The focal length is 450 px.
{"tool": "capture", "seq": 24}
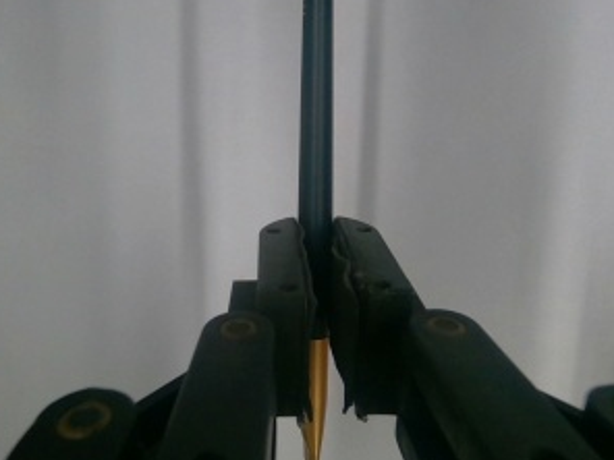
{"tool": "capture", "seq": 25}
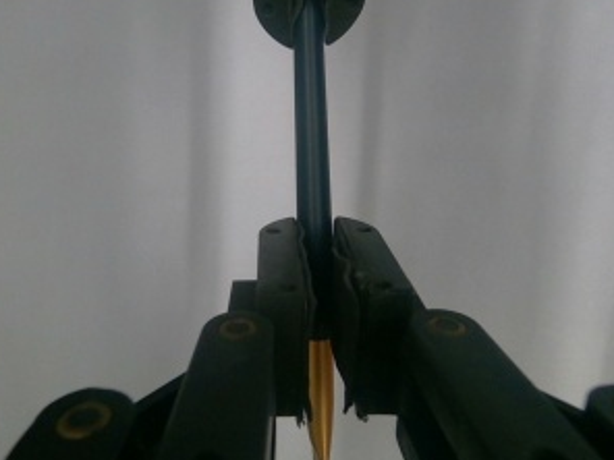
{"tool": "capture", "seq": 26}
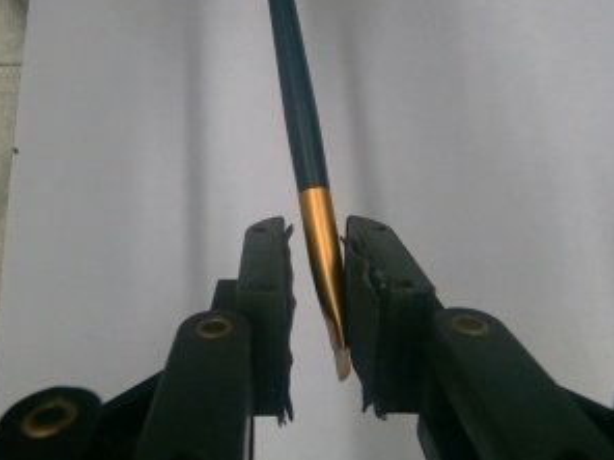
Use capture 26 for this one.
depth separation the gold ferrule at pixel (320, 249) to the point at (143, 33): 12.1 centimeters.
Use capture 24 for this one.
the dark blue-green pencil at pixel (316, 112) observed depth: 9.1 centimeters.
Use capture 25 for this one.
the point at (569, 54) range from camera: 18.3 centimeters.
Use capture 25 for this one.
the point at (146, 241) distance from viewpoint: 18.5 centimeters.
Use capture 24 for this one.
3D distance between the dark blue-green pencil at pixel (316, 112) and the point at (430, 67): 11.4 centimeters.
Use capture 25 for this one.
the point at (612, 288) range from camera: 19.8 centimeters.
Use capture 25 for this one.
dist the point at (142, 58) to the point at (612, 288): 21.7 centimeters.
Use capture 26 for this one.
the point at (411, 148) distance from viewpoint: 20.8 centimeters.
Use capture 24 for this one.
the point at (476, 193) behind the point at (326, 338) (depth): 10.3 centimeters.
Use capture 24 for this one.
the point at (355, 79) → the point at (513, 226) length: 9.2 centimeters.
